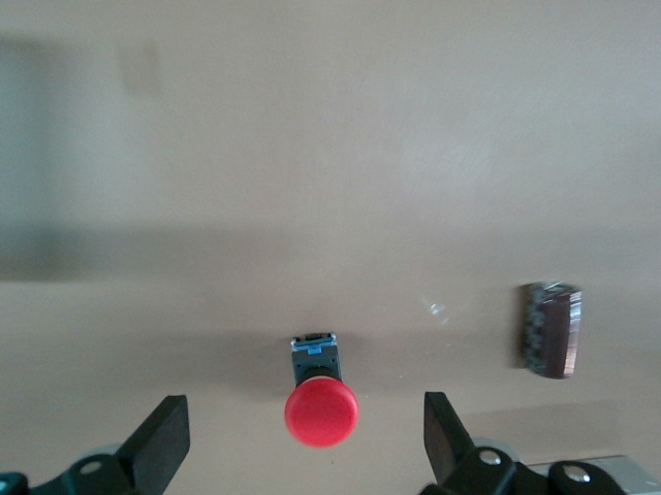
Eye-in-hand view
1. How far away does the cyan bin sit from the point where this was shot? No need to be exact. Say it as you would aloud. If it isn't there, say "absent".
absent
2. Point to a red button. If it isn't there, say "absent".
(321, 409)
